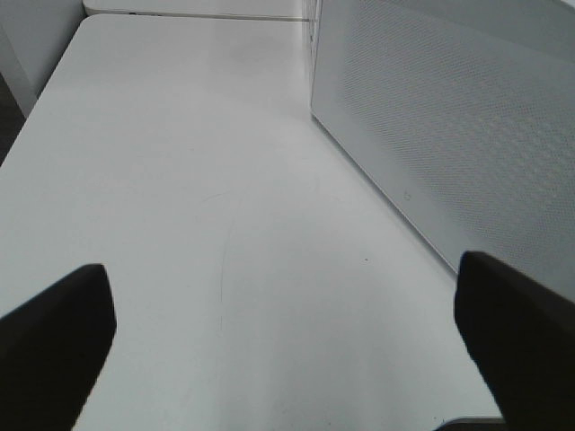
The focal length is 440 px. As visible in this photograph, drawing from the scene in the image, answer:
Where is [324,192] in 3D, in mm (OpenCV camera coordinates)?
(43, -3, 486)

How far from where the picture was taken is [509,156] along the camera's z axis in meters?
0.314

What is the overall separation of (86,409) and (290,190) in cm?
27.1

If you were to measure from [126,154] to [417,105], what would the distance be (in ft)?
1.070

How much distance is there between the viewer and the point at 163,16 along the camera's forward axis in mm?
721

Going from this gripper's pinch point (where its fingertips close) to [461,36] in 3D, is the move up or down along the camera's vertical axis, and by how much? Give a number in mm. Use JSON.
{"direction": "up", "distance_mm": 144}

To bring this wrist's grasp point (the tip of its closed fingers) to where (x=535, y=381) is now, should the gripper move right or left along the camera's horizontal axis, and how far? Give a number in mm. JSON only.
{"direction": "right", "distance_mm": 51}

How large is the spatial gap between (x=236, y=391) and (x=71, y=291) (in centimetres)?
28.0

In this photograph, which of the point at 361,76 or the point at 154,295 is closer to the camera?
the point at 154,295

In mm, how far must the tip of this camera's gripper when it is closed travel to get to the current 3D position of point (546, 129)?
240

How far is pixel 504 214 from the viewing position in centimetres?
33.5

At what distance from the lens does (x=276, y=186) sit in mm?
489

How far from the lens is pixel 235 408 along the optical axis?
13.38 inches

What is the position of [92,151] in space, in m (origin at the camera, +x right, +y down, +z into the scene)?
(-0.223, -0.051, 0.517)

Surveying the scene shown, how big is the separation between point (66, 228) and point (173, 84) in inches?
9.92

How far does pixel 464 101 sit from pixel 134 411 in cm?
34.0

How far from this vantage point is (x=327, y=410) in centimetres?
34.1

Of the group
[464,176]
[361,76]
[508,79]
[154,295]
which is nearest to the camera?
[508,79]

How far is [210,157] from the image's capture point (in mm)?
515

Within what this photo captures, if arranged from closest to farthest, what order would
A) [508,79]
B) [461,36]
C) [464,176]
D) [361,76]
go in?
[508,79]
[461,36]
[464,176]
[361,76]

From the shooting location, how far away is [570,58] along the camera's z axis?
252 mm

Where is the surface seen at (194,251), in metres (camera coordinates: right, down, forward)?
(-0.088, 0.054, 0.430)

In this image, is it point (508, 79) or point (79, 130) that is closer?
point (508, 79)

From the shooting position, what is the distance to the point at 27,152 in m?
0.513

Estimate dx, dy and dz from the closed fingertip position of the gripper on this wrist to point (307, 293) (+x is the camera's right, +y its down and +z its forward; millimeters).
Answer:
(20, 57, 284)

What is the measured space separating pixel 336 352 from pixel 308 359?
24 mm
